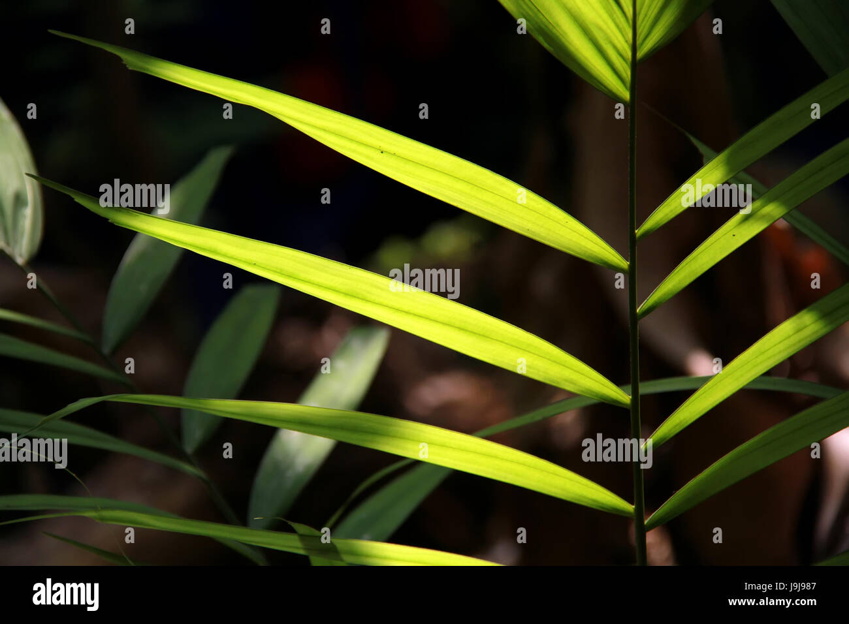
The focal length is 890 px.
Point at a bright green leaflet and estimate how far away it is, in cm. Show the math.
Location: (378, 301)
Edges: (38, 178), (624, 395)
Span in the image = sqrt((624 - 38)^2 + (395 - 178)^2) = 625 px
Actual span ≈ 24.0 cm
Distance = focal length * actual span / span in the image = 890 * 24.0 / 625 = 34.2 cm
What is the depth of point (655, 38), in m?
0.334
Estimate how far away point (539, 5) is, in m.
0.334
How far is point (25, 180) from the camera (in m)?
0.472
